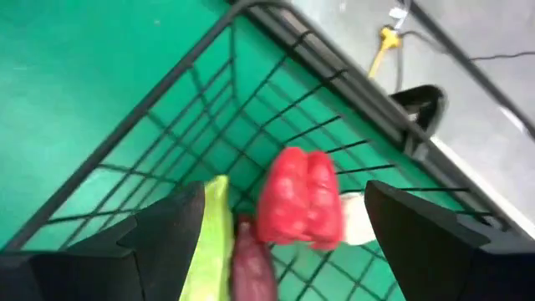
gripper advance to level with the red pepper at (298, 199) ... 0.079 metres
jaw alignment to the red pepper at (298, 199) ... 0.013 metres right / 0.050 metres down
